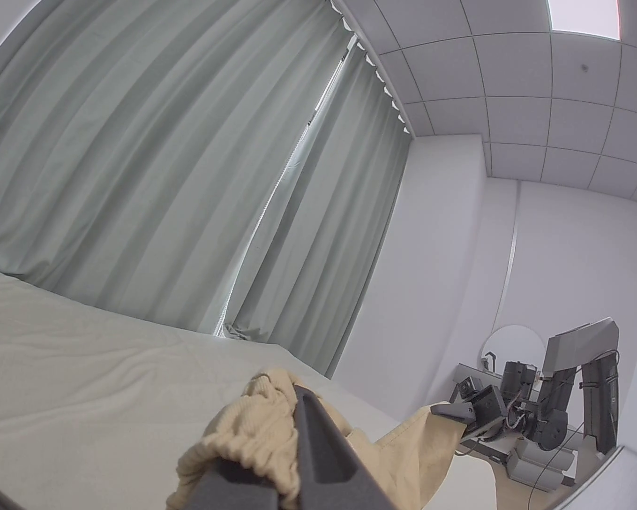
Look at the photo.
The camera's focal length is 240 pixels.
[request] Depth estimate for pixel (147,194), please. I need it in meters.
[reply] 0.873
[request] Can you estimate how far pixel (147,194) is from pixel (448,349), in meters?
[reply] 2.781
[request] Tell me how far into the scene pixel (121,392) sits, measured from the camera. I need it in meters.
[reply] 0.410
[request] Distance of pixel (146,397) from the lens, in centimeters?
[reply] 45.2
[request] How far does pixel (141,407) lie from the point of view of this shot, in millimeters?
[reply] 408
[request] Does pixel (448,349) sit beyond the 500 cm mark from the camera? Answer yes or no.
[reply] no
